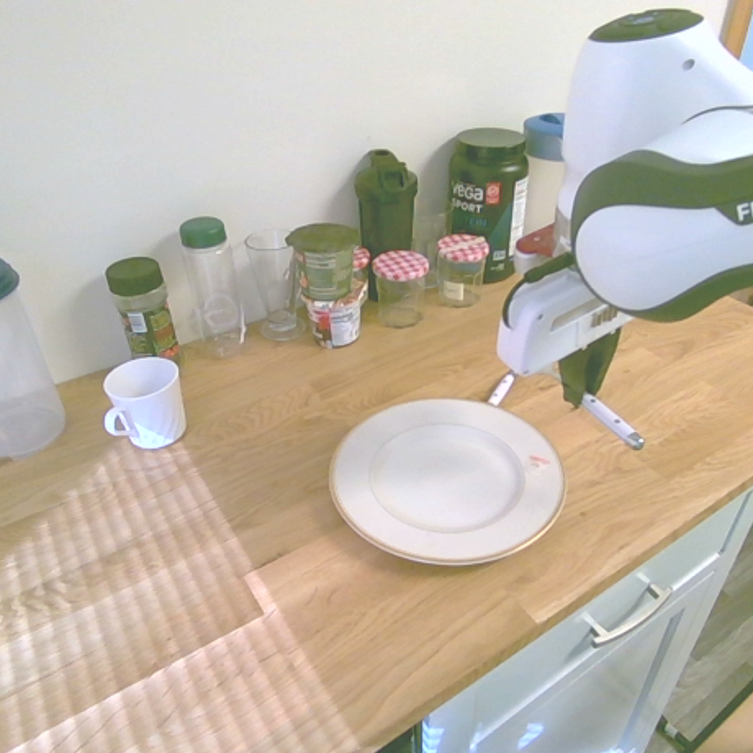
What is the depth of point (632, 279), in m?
0.365
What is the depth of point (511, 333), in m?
0.523
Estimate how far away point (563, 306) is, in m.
0.513
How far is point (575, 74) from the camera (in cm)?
42.8
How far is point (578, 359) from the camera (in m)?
0.586
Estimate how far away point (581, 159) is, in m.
0.445
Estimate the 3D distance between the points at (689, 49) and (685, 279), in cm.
15.0
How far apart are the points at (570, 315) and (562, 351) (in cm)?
3.5
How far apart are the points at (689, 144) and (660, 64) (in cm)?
6.9
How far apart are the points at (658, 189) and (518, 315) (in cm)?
18.3
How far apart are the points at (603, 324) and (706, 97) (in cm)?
20.8
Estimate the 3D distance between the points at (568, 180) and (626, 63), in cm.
9.3
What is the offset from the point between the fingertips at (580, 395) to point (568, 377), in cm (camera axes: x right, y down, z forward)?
-2.0, -1.8, -3.0
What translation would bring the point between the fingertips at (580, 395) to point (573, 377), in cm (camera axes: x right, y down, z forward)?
-1.8, -1.7, -4.0
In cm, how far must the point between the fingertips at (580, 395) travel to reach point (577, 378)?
4.9
